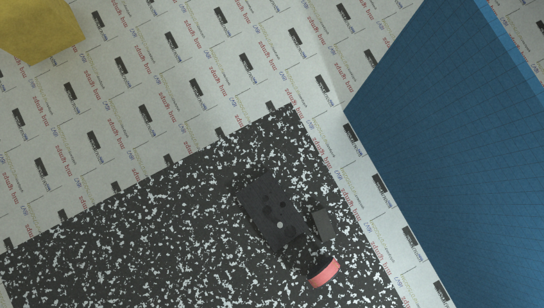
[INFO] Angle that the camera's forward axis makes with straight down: 8°
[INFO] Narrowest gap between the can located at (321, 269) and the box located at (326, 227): 3.6 centimeters
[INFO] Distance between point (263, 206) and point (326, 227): 17.0 centimeters
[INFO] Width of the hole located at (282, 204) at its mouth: 1.6 centimeters
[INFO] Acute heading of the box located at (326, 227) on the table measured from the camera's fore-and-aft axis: 17°
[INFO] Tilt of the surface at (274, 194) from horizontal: 1°
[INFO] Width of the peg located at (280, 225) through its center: 1.5 centimeters
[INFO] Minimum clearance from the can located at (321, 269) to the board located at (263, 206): 8.4 centimeters
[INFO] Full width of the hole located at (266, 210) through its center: 2.4 centimeters
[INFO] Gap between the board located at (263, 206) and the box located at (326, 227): 1.7 centimeters
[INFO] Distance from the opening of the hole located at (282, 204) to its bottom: 1.3 centimeters
